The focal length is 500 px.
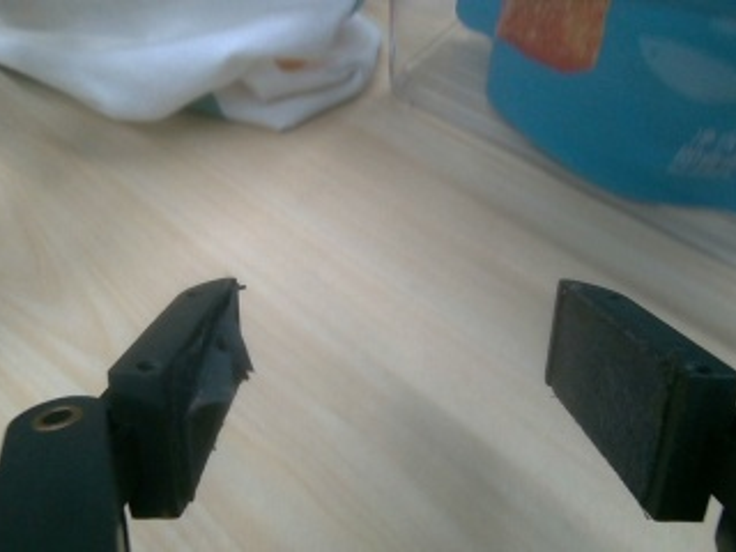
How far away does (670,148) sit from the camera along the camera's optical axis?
0.159 meters

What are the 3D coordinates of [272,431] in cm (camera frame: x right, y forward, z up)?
(-2.8, 14.5, -4.5)

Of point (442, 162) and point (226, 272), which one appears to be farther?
point (442, 162)

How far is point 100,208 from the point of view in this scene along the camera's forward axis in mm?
189

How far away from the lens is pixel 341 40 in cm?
20.0

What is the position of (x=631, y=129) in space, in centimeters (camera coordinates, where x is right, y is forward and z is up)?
(8.4, 16.3, 4.7)

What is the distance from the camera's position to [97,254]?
0.585 feet

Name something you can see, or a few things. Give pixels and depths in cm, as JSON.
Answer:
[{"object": "tote bag", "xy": [162, 58], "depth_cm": 17.1}, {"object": "blue pouch", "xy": [668, 104], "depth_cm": 15.1}]

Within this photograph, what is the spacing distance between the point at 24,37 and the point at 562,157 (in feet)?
0.644

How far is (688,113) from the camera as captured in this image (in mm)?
149

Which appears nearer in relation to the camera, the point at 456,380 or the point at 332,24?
the point at 456,380

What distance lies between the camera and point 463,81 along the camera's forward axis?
0.717ft

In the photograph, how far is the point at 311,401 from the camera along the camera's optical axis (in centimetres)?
15.0

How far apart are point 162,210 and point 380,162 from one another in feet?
0.282

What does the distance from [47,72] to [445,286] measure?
16.1cm

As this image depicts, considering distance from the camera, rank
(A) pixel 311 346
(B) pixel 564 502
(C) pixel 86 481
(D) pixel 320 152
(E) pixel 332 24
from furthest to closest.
1. (D) pixel 320 152
2. (E) pixel 332 24
3. (A) pixel 311 346
4. (B) pixel 564 502
5. (C) pixel 86 481

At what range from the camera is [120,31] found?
0.165 meters

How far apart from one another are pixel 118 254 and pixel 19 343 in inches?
1.70
